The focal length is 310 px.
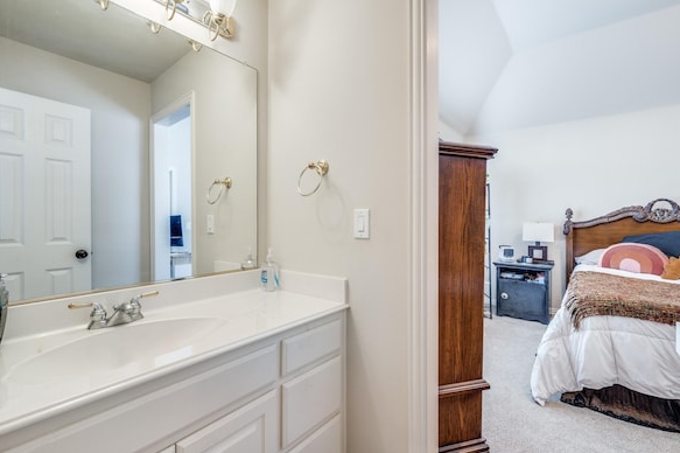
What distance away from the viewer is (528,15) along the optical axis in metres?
2.72

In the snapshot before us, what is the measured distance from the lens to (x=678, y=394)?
1.71 metres

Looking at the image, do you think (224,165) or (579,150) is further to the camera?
(579,150)

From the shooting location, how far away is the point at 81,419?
68 cm

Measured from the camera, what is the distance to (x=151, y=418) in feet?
2.55

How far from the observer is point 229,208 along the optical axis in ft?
5.21

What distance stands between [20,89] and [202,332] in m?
0.99

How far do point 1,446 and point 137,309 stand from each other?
1.89 ft

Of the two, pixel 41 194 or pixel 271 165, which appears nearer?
pixel 41 194

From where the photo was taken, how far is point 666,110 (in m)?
3.23

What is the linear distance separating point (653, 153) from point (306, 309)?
14.2 ft

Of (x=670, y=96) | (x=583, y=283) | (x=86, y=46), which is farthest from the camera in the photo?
(x=670, y=96)

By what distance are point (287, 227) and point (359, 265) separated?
19.0 inches

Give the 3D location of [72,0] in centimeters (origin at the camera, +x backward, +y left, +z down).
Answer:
(-113, 95, -81)

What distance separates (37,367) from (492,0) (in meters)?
3.46

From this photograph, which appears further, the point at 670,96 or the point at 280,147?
the point at 670,96

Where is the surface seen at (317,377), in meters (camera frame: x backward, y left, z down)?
(-1.22, 0.08, 0.59)

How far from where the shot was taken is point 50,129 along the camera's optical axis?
1.08 meters

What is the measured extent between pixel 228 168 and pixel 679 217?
444cm

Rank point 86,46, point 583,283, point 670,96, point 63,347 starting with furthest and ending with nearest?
point 670,96 > point 583,283 > point 86,46 > point 63,347

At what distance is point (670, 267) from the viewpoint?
8.80 feet

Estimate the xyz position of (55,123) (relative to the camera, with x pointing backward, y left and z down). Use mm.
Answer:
(-1090, 972, -354)

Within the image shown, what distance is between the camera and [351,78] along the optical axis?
1352 mm
